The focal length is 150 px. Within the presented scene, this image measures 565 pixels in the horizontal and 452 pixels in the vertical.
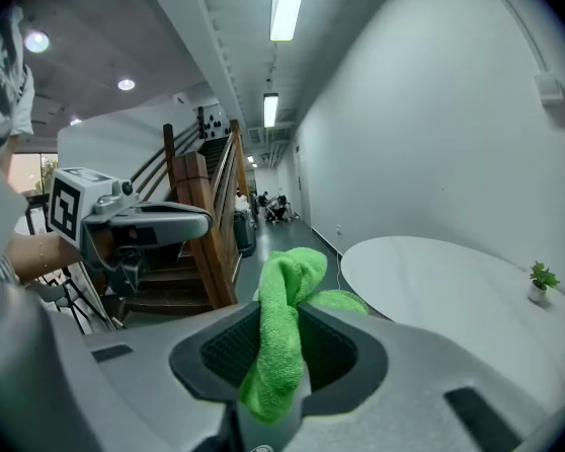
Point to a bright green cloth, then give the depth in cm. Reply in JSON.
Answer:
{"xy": [283, 322], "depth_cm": 9.3}

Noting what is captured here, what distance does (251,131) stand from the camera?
3.497m

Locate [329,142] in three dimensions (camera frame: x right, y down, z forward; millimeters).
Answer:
(602, -1065, 1765)

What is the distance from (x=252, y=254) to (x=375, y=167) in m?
2.090

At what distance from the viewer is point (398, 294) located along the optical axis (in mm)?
337

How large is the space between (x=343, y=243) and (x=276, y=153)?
12.209 feet

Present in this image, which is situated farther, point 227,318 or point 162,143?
point 162,143

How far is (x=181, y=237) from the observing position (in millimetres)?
143

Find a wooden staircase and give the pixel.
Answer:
(202, 235)

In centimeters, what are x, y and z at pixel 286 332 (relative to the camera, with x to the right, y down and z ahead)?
(0.3, 7.1, 8.9)

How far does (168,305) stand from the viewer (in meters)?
1.162

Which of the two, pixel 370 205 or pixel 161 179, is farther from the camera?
pixel 161 179

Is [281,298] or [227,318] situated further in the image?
[281,298]

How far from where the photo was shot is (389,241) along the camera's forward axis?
2.071ft

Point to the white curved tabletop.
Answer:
[439,282]

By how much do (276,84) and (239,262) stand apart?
287.3cm

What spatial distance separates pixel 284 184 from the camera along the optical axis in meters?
4.631

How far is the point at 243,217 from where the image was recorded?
7.556 feet

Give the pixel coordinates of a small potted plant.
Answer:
(538,281)

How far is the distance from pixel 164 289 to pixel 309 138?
309.2 cm

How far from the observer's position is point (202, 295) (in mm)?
1315
